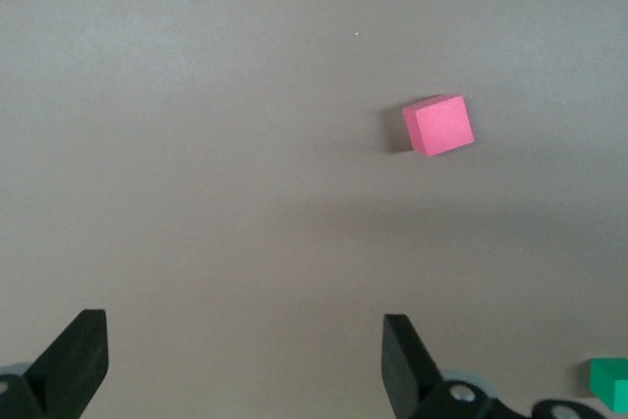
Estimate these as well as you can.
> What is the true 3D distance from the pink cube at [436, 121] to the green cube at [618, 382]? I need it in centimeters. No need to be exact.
Just about 44 cm.
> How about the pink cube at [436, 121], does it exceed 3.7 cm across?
yes
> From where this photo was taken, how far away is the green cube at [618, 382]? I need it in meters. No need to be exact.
Roughly 0.63 m from the viewpoint.
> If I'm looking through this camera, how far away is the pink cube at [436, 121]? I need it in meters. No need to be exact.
0.56 m from the camera.
